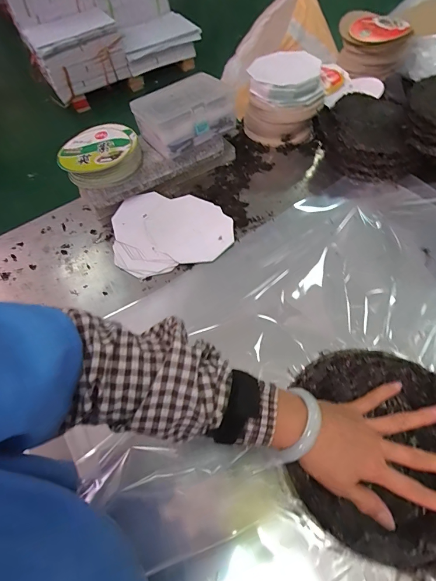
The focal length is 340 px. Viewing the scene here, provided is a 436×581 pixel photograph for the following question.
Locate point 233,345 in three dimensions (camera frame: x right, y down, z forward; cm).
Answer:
(2.1, 7.4, 46.7)

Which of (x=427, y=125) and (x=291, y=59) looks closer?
(x=427, y=125)

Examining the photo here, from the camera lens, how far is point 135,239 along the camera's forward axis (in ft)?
2.14

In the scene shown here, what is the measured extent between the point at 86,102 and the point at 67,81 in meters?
0.19

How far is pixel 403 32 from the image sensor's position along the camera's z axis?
780mm

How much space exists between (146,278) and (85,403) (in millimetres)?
342

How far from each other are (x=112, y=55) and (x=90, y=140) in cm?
167.4

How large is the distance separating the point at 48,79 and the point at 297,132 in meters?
1.93

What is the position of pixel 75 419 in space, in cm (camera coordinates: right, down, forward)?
(-12.2, 11.0, 29.3)

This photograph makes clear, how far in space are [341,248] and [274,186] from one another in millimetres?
320

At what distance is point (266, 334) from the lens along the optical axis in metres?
0.47

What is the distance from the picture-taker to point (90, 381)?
28.1 cm

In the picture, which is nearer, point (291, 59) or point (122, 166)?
point (122, 166)

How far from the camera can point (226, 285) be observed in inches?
22.99

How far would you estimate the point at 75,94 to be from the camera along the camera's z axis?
207.4cm

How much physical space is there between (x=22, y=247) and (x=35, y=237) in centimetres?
3.2

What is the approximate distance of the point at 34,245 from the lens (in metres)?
0.68

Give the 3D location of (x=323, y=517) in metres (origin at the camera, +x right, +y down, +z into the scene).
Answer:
(0.097, 0.211, 0.318)

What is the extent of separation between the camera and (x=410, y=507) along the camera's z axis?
1.114 feet

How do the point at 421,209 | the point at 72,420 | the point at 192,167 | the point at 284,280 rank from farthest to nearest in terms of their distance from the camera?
the point at 192,167
the point at 421,209
the point at 284,280
the point at 72,420

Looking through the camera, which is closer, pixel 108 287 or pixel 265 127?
pixel 108 287

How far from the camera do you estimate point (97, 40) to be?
72.80 inches

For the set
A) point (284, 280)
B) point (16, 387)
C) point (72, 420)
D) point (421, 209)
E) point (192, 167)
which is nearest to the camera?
point (16, 387)
